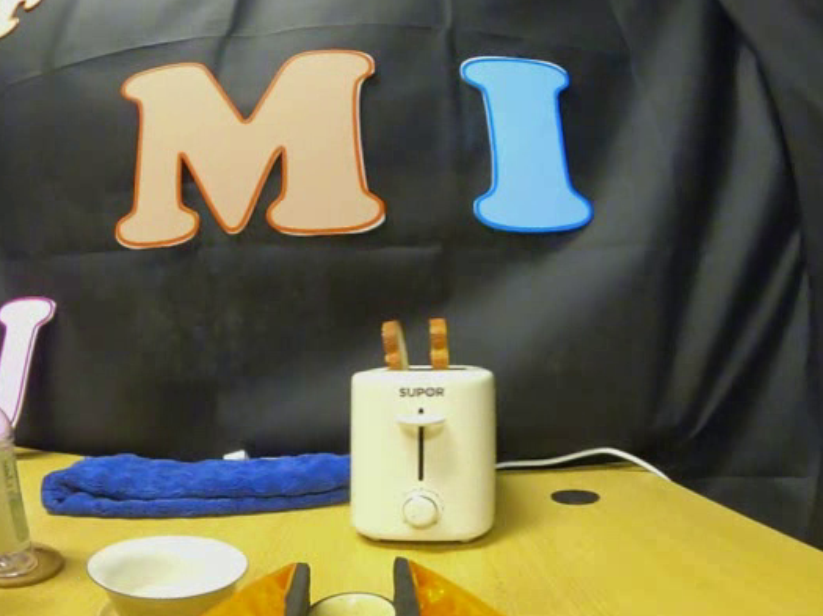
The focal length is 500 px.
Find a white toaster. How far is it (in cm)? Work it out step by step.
Pixel: (422, 411)
Edges: (350, 453), (494, 453)
Span in the image = 494 - 350 = 144 px
True span: about 12.8 cm
Depth = focal length * true span / span in the image = 500 * 12.8 / 144 = 44.4 cm
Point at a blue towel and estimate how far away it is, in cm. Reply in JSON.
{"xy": [123, 485], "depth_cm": 48.5}
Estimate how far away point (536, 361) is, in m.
0.638
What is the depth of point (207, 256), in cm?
68.8
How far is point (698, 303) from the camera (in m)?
0.575
